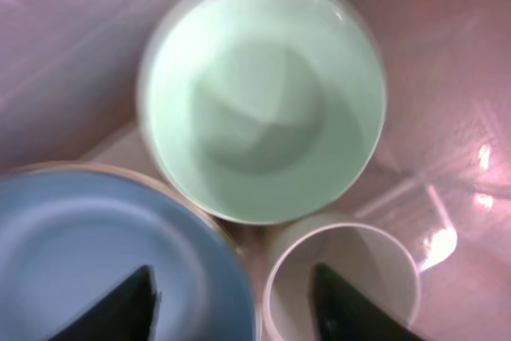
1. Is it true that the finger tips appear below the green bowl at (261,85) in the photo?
yep
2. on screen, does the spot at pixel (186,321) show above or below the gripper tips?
below
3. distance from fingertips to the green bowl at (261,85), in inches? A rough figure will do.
about 5 inches
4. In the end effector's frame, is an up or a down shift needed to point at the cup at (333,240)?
down
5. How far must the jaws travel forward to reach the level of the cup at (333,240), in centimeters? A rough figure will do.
about 12 centimeters
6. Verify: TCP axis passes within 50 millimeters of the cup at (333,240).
nope
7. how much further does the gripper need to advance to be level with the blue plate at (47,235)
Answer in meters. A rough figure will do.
about 0.09 meters
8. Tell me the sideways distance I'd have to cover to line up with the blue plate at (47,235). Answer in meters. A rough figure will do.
left by 0.12 meters
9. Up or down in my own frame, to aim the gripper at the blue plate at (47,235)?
down
